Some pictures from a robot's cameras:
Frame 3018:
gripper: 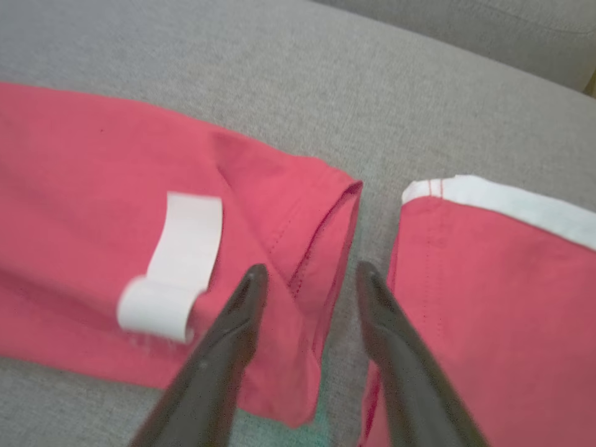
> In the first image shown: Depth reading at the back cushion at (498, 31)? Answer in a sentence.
Seen from the camera, the back cushion at (498, 31) lies at a depth of 30.5 centimeters.
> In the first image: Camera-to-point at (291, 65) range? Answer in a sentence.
The distance between the lens and the point at (291, 65) is 20.3 centimeters.
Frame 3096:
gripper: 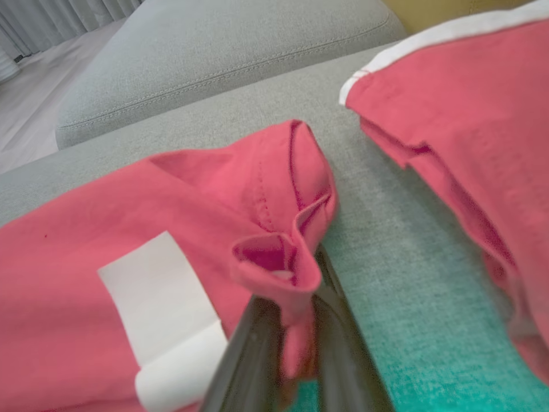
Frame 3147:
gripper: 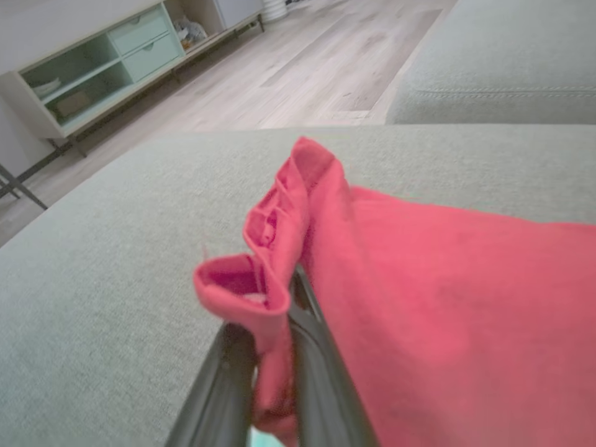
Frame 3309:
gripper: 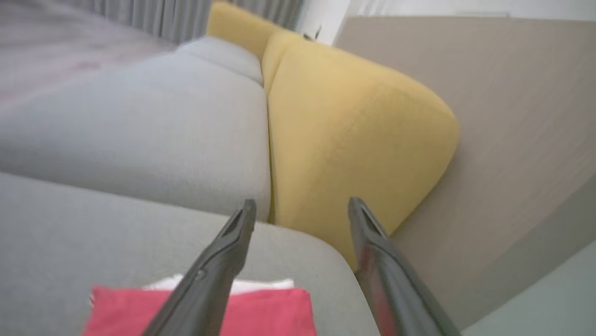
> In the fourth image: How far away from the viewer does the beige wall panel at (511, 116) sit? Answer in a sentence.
In camera coordinates, the beige wall panel at (511, 116) has a depth of 44.3 centimeters.
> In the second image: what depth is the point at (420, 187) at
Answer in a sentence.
The point at (420, 187) has a depth from the camera of 11.2 centimeters.
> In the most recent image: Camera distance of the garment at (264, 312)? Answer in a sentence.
The distance from the camera to the garment at (264, 312) is 23.7 centimeters.
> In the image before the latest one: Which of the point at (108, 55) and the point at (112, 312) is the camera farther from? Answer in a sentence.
Of the point at (108, 55) and the point at (112, 312), the one farther from the camera is the point at (108, 55).
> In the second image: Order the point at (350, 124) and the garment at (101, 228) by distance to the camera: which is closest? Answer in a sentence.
Comparing the point at (350, 124) and the garment at (101, 228), the smaller distance from the camera belongs to the garment at (101, 228).
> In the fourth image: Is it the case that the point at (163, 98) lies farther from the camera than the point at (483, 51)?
Yes
